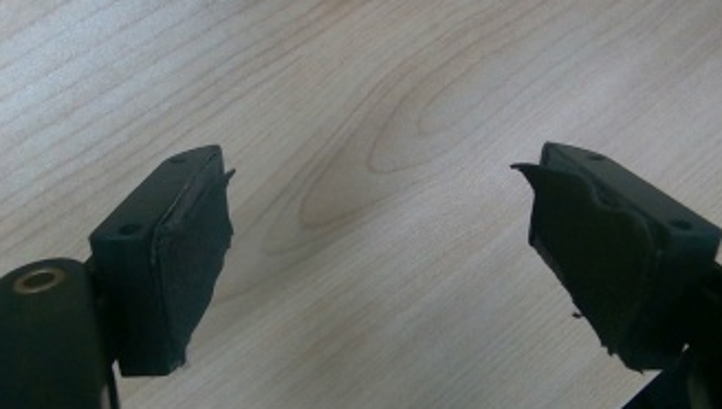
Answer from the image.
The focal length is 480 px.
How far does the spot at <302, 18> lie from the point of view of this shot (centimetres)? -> 15.9
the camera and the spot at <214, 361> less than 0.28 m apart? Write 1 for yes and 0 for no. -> 1
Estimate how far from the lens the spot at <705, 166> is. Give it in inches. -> 7.4
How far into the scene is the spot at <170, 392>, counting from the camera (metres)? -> 0.157
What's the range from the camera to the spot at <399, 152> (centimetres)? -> 16.7
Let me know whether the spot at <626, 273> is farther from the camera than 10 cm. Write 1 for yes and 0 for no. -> 0
